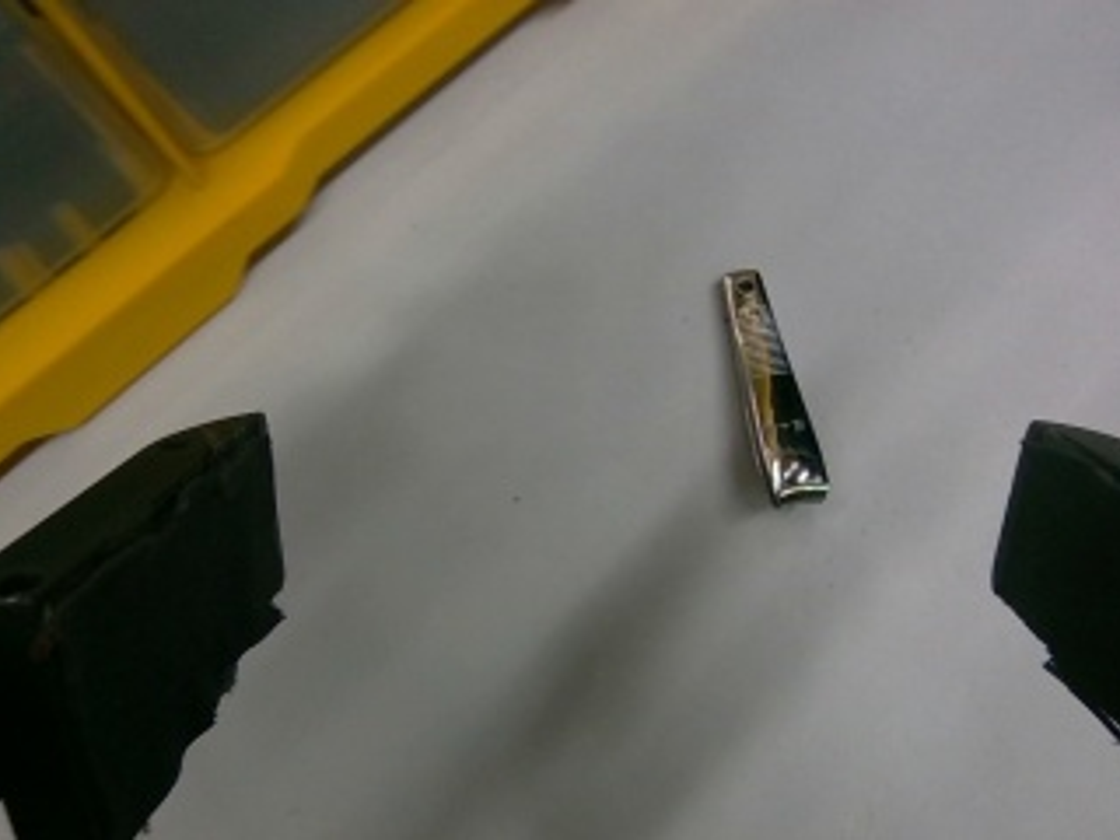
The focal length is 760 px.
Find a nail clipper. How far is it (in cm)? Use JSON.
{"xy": [771, 390], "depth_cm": 16.5}
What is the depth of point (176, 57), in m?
0.146
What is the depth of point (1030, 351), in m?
0.175
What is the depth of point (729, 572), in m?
0.163
